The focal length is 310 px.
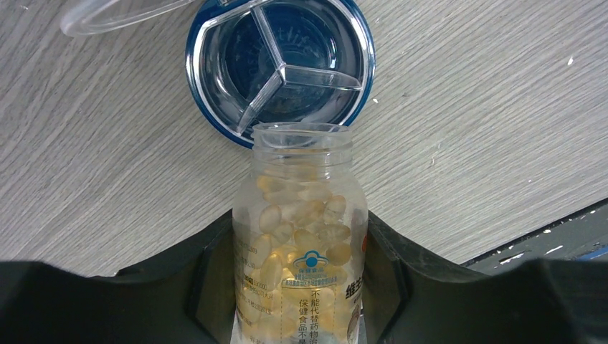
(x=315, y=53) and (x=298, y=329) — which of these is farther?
(x=315, y=53)

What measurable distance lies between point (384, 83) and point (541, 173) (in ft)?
0.424

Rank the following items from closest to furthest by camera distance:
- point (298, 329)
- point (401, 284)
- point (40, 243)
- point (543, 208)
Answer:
point (401, 284) < point (298, 329) < point (40, 243) < point (543, 208)

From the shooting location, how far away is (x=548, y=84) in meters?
0.155

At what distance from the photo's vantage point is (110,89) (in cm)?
13.6

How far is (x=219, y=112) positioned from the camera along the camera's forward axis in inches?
5.16

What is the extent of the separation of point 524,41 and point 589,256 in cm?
22.4

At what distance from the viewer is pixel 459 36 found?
0.135 m

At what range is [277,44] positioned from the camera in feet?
0.411

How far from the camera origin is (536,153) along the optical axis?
0.600 feet

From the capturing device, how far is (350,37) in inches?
4.58

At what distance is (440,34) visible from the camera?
0.134 metres

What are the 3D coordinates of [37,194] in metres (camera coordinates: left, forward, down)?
(0.147, 0.169, 0.012)

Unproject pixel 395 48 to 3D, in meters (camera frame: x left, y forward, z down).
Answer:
(-0.041, 0.136, -0.055)

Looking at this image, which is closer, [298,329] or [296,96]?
[298,329]

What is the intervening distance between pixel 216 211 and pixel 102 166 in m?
0.065

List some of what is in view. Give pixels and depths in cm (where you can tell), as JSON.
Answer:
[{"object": "round dark-blue three-compartment dish", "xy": [191, 78], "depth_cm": 12.0}, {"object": "clear plastic pill bottle", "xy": [301, 208]}]

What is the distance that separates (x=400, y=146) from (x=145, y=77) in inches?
5.14
